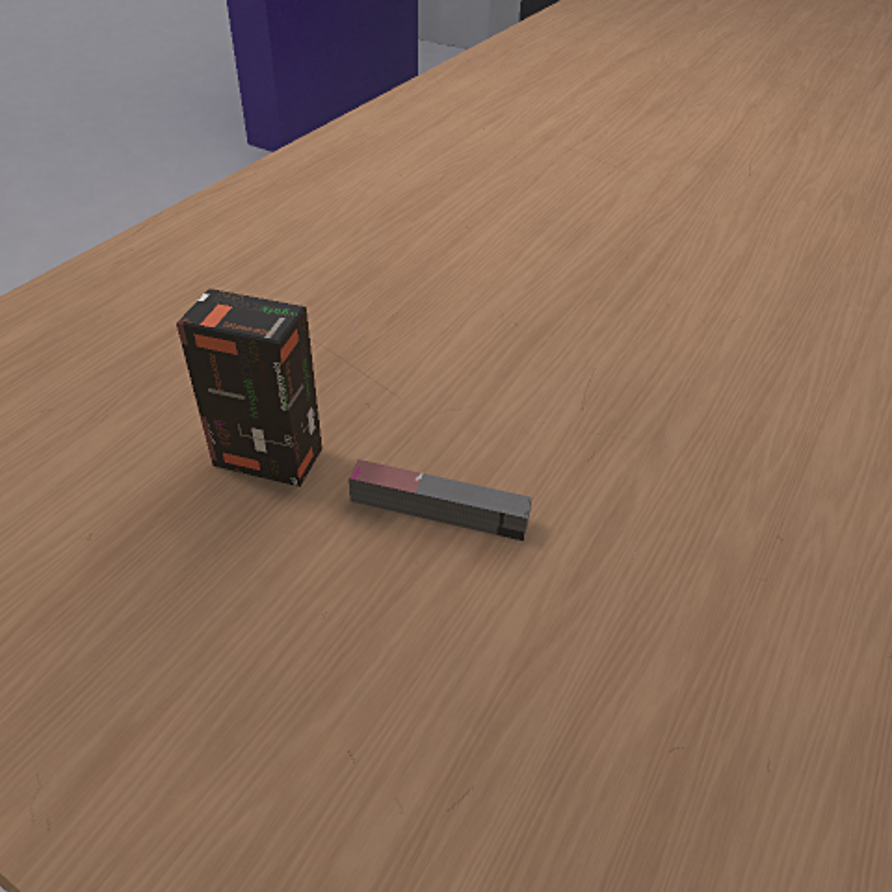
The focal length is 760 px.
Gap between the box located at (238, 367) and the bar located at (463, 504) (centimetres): 2
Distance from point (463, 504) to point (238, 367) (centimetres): 9
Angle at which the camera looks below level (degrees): 44
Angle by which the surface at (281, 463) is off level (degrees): 90
